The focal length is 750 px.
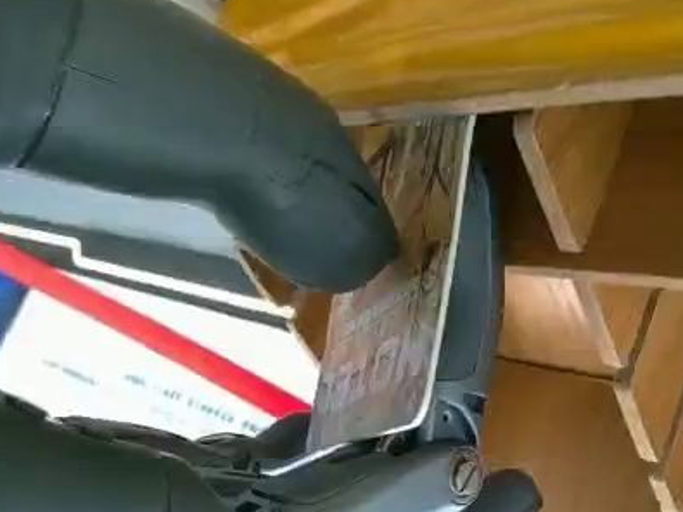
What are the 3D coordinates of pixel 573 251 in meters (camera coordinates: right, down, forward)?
(0.041, -0.001, 0.130)

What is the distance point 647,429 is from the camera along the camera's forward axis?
130 mm

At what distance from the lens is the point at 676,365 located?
13.7cm

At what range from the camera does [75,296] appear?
35.74 inches

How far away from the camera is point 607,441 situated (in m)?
0.207

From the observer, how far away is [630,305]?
0.126 metres

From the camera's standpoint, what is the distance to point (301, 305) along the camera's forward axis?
19.4 cm

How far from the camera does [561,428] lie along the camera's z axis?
0.718 feet

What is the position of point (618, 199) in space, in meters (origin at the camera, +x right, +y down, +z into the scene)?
(0.050, -0.010, 0.131)

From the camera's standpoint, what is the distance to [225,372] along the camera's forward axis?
1.047m

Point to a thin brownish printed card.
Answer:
[388, 319]
